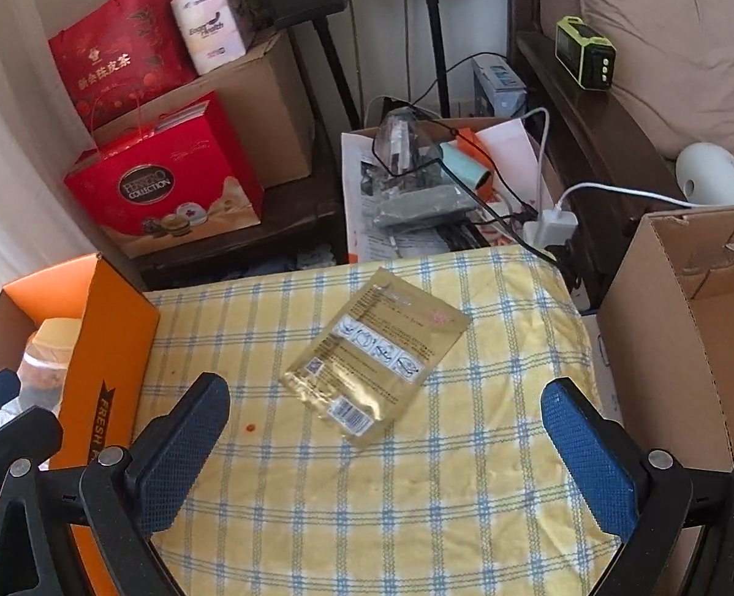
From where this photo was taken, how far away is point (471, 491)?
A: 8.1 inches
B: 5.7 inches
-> A
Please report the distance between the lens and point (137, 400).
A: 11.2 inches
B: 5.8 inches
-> A
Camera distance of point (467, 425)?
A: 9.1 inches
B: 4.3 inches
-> A
